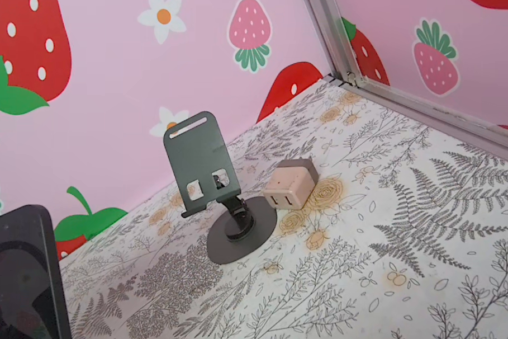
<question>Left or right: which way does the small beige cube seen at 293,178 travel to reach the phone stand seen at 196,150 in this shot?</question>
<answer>left</answer>
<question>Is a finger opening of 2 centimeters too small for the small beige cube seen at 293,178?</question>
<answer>Yes</answer>
